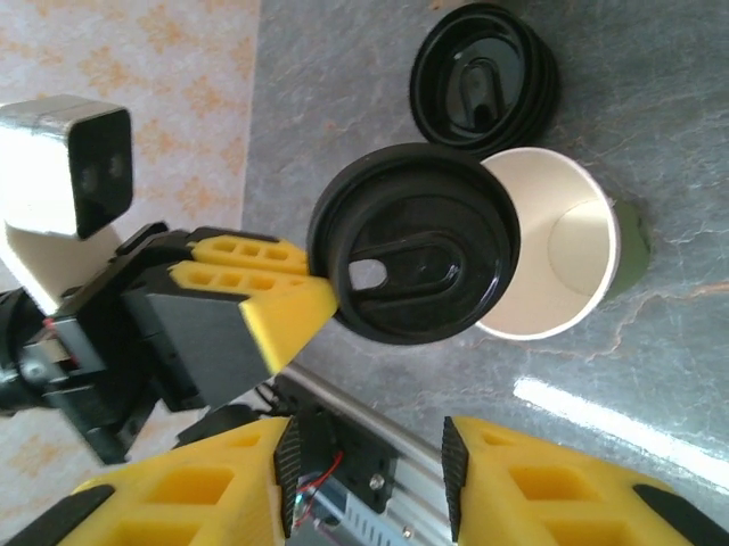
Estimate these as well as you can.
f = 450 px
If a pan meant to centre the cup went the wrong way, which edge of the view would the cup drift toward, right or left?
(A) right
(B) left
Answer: A
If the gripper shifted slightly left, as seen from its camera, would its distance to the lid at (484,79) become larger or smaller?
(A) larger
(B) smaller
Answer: A
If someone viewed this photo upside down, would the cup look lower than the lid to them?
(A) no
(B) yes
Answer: A
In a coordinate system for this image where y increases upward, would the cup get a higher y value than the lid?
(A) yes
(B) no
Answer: B
